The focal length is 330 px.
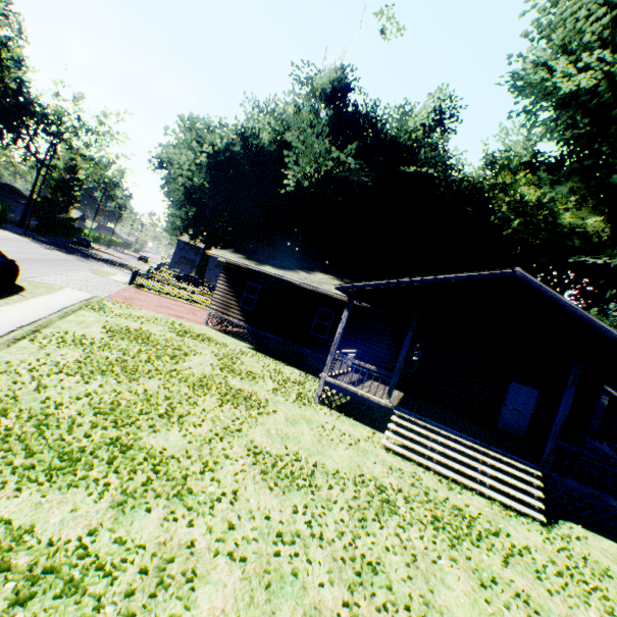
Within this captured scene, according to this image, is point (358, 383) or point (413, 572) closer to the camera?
point (413, 572)

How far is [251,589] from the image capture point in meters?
4.03

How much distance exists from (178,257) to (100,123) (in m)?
33.9

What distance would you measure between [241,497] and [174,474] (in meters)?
1.19

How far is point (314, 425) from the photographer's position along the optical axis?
33.4 feet

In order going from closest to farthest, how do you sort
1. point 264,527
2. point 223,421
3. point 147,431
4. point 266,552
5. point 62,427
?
1. point 266,552
2. point 264,527
3. point 62,427
4. point 147,431
5. point 223,421

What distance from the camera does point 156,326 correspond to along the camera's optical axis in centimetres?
1616

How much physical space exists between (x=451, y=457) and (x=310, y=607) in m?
8.31

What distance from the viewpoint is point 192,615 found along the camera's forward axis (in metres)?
3.52

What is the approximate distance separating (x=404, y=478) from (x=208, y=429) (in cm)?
516

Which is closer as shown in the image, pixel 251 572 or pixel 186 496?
pixel 251 572

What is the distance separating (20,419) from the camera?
18.6ft

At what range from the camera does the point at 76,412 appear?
21.4 ft

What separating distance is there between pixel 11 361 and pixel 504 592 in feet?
35.7

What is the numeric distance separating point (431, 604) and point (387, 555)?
869 mm

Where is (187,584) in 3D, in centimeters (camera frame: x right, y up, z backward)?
(-138, -316, -383)

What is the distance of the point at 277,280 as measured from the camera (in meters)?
19.5

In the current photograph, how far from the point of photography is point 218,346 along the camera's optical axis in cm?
1661

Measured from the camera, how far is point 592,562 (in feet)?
24.6

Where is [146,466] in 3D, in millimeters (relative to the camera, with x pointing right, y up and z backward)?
(-2731, -2660, -5629)

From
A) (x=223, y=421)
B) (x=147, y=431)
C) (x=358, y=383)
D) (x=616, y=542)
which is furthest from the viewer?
(x=358, y=383)

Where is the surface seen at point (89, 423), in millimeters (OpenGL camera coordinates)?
(-4131, -2163, -6298)
